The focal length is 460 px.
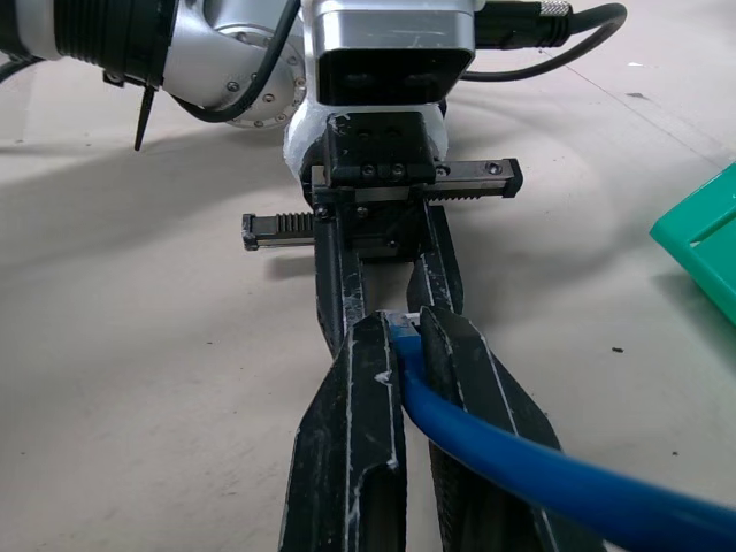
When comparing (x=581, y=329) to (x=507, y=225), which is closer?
(x=581, y=329)

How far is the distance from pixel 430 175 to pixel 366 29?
0.052 meters

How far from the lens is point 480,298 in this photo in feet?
0.583

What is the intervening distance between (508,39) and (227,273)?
0.438 feet

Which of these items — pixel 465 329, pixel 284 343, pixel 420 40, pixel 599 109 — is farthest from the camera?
pixel 599 109

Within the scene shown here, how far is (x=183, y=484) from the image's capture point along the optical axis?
0.442 ft

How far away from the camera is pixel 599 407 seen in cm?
14.7

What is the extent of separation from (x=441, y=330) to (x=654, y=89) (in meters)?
0.284

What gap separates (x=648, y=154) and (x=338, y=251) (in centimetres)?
18.6

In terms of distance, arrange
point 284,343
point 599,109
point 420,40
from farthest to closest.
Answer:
1. point 599,109
2. point 284,343
3. point 420,40

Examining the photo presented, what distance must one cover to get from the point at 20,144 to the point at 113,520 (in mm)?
229

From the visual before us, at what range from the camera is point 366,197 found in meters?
0.154

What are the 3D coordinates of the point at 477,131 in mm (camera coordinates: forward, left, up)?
(251, -62, 80)

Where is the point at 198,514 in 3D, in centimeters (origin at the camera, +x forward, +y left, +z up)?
(12.9, 4.8, -6.8)

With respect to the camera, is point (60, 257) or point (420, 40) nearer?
point (420, 40)

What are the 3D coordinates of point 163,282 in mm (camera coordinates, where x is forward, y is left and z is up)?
(186, 83, -2)

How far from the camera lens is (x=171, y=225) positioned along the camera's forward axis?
0.684ft

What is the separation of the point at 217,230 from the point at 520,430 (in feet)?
0.567

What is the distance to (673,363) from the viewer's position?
0.514 feet

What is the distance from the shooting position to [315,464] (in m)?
0.060

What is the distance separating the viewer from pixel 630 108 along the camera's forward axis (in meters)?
0.264

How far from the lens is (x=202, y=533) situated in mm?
126

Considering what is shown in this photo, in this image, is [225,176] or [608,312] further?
[225,176]
